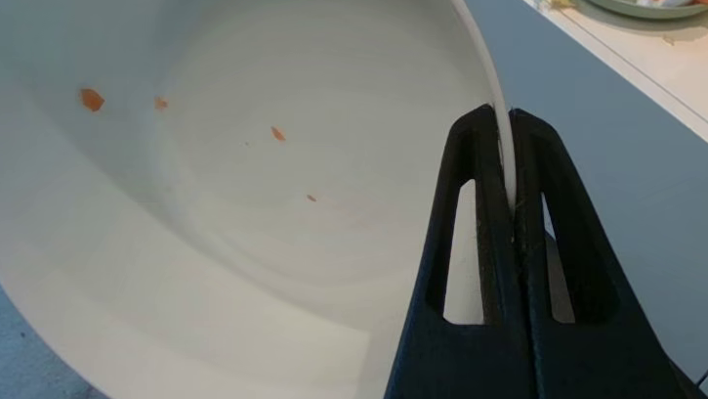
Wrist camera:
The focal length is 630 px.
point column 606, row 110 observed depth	57.2 cm
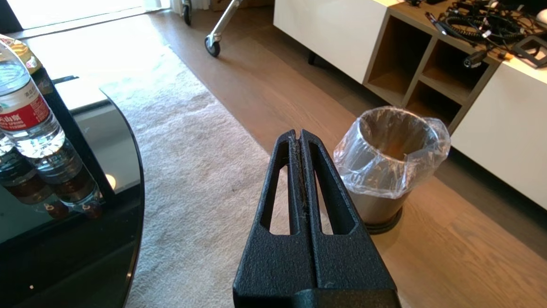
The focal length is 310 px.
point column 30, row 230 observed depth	39.0 cm
